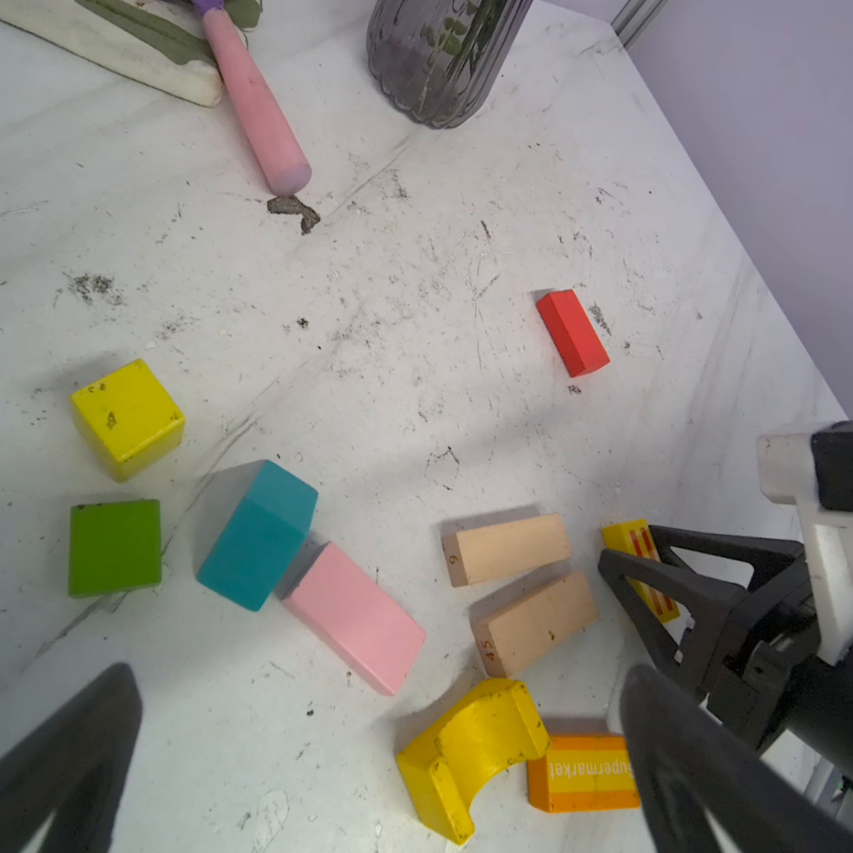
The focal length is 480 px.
**If a scanner swept across the photo starting from its left edge, which would it reach first, the pink block seen at (353, 616) or the green block seen at (114, 546)?**
The green block

**To nest the pink block seen at (353, 616) onto the green block seen at (114, 546), which horizontal direction must the pink block seen at (353, 616) move as the camera sees it: left or right?**
Left

